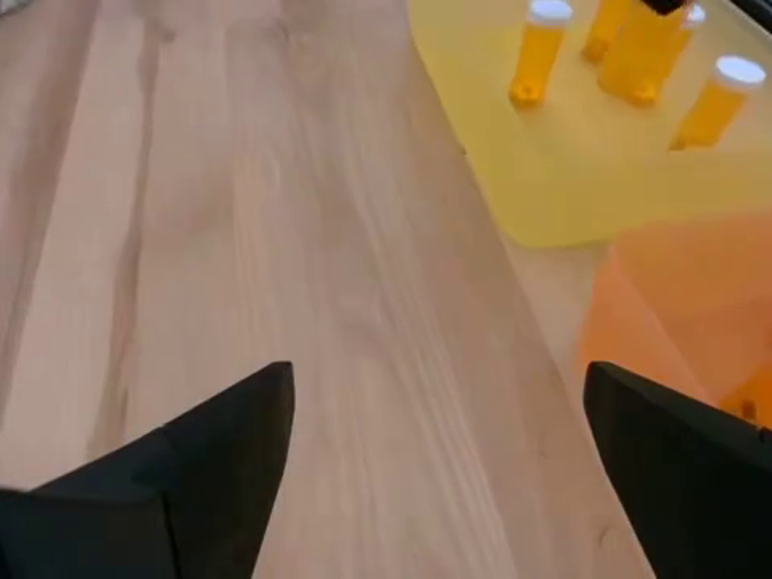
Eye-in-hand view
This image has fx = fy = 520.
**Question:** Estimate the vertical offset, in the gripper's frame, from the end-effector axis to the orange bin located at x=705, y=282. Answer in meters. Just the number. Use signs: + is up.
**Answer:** -0.026

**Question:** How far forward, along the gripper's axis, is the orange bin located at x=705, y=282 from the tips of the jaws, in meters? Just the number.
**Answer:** 0.136

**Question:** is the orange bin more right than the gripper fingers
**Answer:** Yes.

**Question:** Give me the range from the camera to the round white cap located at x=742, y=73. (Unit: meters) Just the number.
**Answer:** 0.284

